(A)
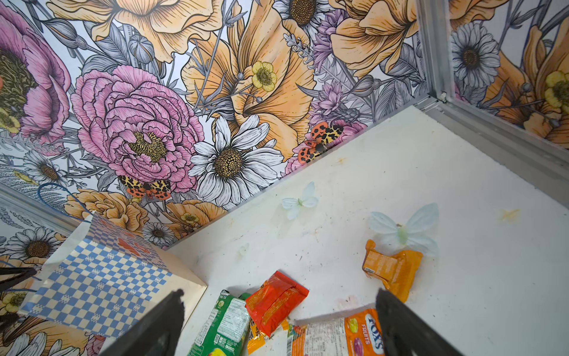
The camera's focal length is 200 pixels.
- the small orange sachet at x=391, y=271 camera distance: 0.286 m
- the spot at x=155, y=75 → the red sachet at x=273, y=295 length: 0.520 m
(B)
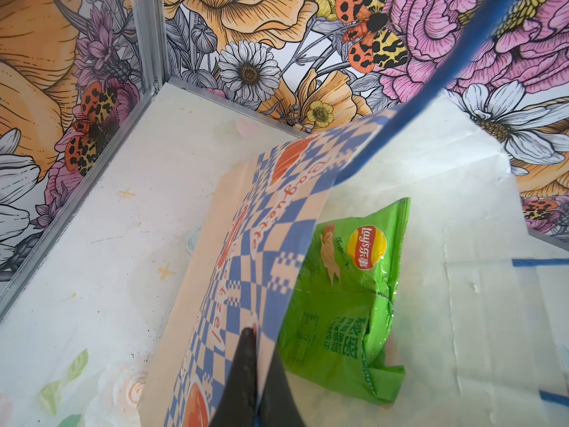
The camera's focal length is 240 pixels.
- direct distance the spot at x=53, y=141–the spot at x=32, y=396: 0.293 m
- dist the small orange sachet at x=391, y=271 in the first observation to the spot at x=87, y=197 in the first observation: 0.898 m
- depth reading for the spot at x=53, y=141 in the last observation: 0.295 m
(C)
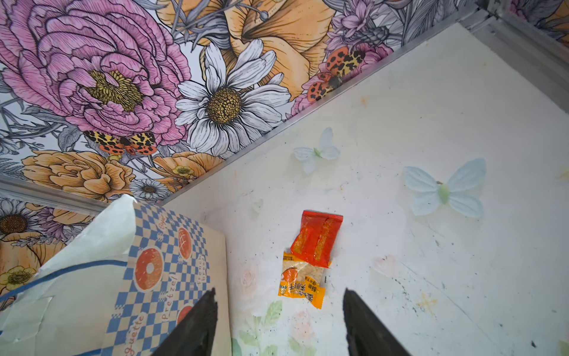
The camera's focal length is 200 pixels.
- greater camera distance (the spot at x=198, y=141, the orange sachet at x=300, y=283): The spot at x=198, y=141
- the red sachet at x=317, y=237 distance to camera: 0.362 m
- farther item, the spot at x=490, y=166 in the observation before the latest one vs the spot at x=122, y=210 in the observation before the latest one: The spot at x=122, y=210 in the observation before the latest one
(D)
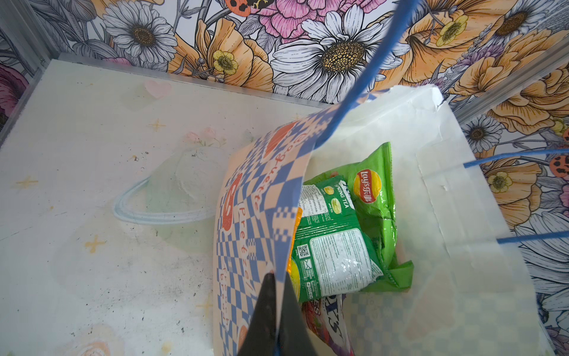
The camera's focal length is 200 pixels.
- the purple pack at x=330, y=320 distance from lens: 0.255 m
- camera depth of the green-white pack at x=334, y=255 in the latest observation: 0.210 m
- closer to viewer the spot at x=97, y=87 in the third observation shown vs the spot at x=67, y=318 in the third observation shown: The spot at x=67, y=318 in the third observation shown
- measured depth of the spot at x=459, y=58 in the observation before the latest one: 0.366 m
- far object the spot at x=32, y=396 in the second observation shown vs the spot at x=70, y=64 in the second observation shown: The spot at x=70, y=64 in the second observation shown
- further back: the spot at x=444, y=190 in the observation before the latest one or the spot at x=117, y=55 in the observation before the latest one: The spot at x=117, y=55 in the observation before the latest one
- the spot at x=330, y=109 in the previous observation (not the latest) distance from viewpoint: 0.481 m
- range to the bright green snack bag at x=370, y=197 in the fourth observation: 0.236 m
